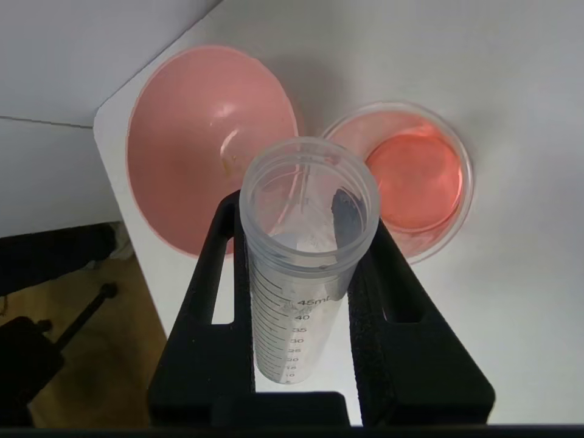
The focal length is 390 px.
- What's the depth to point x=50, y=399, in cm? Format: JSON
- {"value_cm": 178.5}
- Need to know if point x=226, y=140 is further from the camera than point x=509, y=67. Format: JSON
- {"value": true}
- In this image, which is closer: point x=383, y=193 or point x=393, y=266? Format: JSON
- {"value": "point x=393, y=266"}
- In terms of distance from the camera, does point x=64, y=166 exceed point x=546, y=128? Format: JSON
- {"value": true}
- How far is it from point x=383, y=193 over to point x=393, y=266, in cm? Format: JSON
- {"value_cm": 21.0}
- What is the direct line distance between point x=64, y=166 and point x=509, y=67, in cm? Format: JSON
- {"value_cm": 51.5}
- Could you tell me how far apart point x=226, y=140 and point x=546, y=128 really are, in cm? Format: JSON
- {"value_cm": 23.2}
